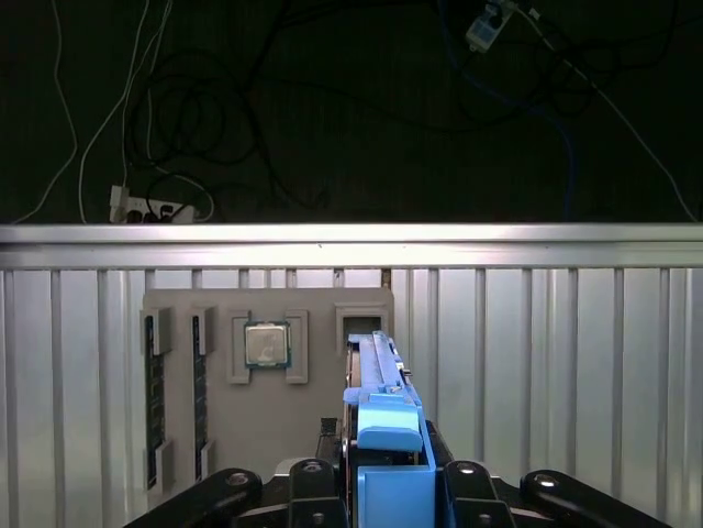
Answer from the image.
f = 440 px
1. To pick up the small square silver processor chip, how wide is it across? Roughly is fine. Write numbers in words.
Three centimetres.
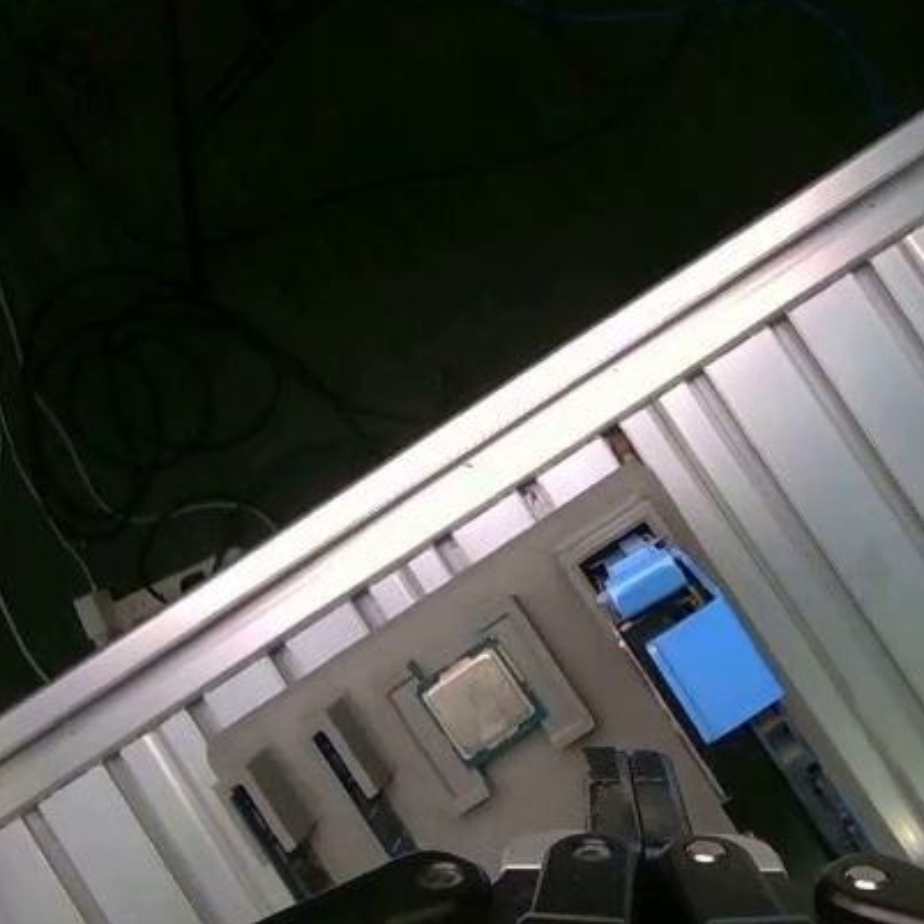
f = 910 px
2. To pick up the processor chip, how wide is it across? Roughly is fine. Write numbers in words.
Three centimetres.
